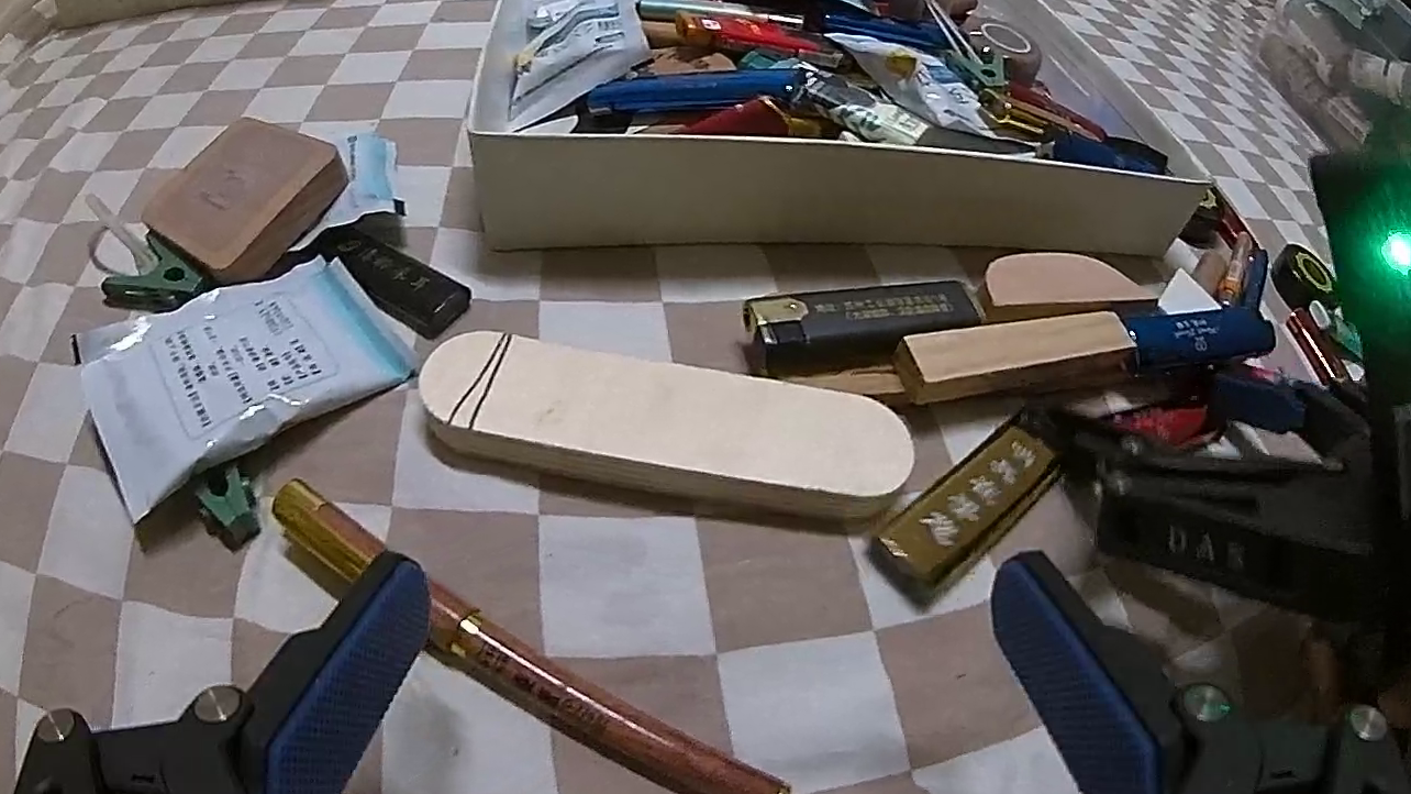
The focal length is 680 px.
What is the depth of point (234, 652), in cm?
12.1
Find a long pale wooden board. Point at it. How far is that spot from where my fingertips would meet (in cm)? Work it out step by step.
Where the fingertips would meet: at (703, 541), depth ≈ 13.1 cm
Long pale wooden board: at (701, 434), depth ≈ 17.1 cm
Ahead = object depth − fingertip depth = 17.1 − 13.1 = 4.0 cm
Right of the fingertips ≈ -0.1 cm
Down from the fingertips ≈ -1.7 cm
Straight-line distance = √(ahead² + right² + down²) = √(4.0² + (-0.1)² + (-1.7)²) = 4.3 cm
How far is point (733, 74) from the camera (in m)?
0.220
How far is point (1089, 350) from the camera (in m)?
0.202
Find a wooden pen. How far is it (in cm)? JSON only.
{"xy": [629, 737], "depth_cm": 12.4}
